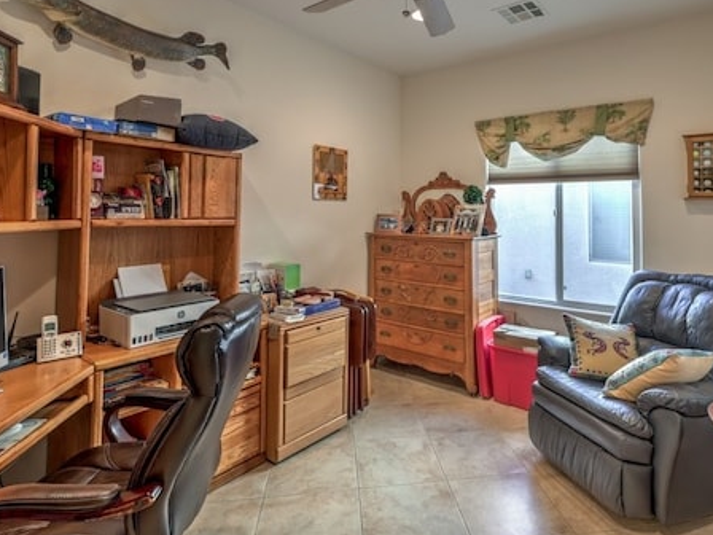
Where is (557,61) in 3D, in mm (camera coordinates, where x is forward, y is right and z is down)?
(3313, 1641, -1672)

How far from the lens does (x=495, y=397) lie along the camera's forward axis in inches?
130

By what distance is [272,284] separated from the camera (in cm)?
307

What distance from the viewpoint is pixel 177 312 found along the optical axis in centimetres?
224

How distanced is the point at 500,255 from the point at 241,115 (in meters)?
2.43

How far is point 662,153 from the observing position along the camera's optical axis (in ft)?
9.54

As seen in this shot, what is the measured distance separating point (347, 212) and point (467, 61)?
5.75 feet

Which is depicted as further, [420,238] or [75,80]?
[420,238]

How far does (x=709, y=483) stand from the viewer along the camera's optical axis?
5.92 feet

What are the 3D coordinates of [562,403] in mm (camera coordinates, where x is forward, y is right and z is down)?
(2238, 1104, 722)

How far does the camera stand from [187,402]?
4.02ft

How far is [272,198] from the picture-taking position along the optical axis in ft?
10.5

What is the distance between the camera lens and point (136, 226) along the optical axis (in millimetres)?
2360

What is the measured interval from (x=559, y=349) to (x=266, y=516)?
1.81 m

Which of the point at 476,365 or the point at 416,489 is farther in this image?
the point at 476,365

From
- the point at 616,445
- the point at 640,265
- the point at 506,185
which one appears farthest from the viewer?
the point at 506,185

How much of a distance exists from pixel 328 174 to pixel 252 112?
0.81 metres

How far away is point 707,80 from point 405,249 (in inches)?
97.6

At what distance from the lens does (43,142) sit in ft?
6.90

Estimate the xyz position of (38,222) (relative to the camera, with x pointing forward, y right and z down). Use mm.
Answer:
(1828, -1229, -182)

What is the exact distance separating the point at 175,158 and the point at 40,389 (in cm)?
127

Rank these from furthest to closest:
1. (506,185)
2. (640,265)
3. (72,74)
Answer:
(506,185)
(640,265)
(72,74)

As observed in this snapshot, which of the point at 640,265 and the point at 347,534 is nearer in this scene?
the point at 347,534
